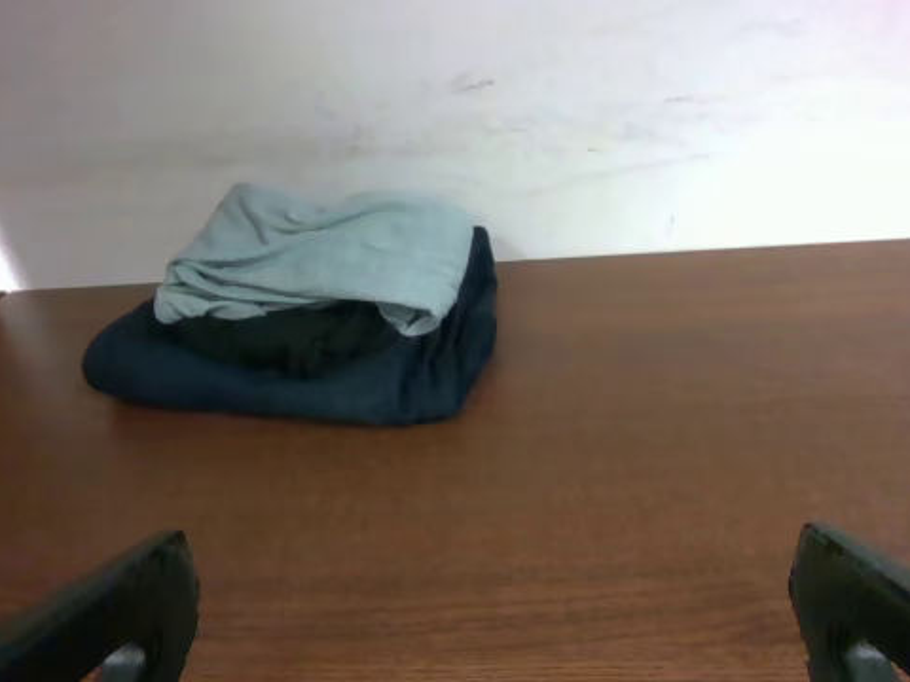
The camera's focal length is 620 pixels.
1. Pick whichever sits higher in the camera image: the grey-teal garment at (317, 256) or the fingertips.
The grey-teal garment at (317, 256).
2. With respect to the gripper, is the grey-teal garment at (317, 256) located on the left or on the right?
Left.
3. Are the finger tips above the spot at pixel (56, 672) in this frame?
Yes.
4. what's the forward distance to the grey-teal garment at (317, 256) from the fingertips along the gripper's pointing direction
34.9 cm.
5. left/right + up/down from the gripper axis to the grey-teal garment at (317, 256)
Left by 12.9 cm / down by 6.6 cm.
